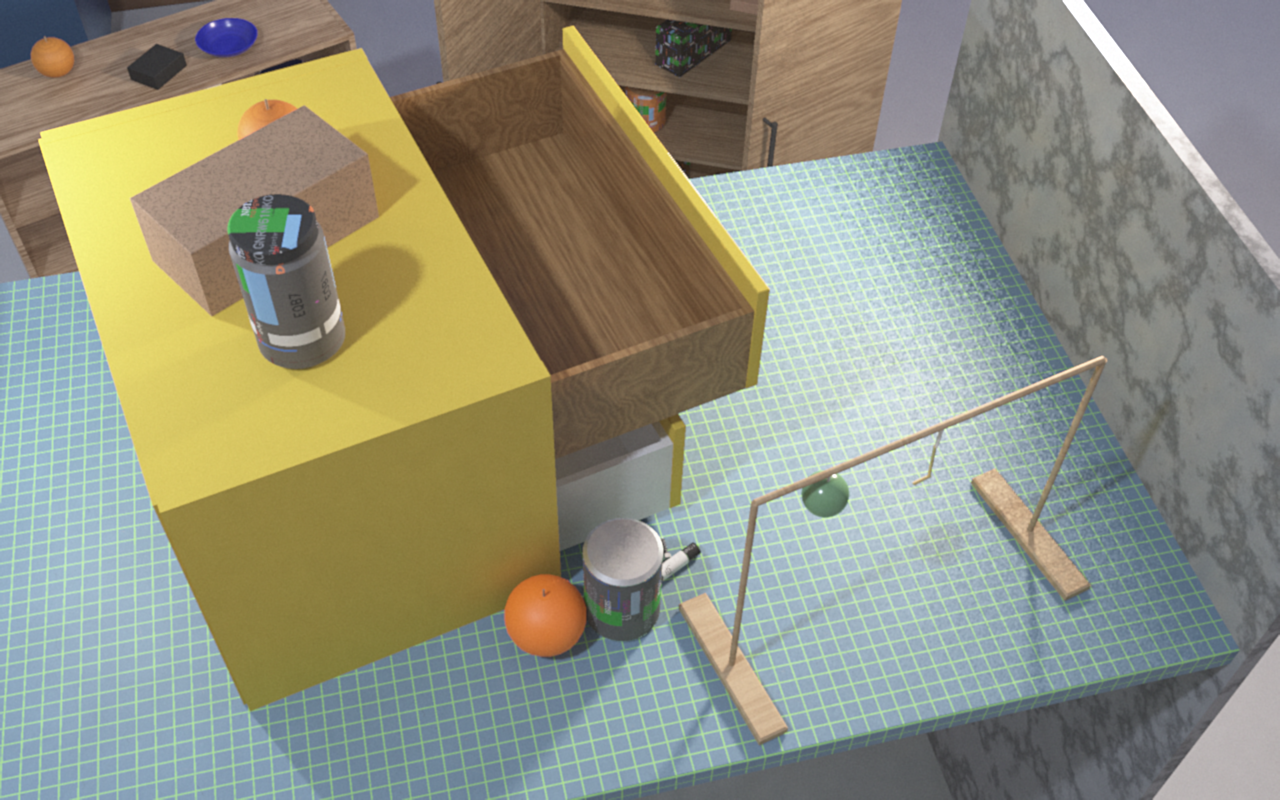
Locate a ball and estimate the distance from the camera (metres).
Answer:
(826,496), 1.100 metres

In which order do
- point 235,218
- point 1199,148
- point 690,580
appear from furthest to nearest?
point 1199,148 → point 690,580 → point 235,218

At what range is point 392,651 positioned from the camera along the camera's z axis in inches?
50.69

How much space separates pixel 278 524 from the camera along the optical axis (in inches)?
42.24

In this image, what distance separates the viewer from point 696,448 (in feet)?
4.77

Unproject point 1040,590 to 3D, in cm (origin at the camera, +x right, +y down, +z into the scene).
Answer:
(40.0, 19.0, 134.9)

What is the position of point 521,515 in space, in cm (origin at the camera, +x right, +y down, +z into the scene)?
(-10.7, 10.4, 121.9)

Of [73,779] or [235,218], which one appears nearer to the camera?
[235,218]

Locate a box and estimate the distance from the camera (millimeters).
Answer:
(244, 174), 1129 millimeters

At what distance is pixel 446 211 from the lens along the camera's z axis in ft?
3.98

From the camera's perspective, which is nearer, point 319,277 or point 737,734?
point 319,277

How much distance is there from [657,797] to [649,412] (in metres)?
1.13

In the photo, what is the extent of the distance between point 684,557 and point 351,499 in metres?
0.39

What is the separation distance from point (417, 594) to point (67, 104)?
1349 millimetres

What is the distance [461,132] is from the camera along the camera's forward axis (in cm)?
144.9

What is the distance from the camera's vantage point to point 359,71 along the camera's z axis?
133.7 centimetres

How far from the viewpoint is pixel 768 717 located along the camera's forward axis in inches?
48.98

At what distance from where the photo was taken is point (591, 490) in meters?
1.29

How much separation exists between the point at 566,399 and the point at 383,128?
333mm
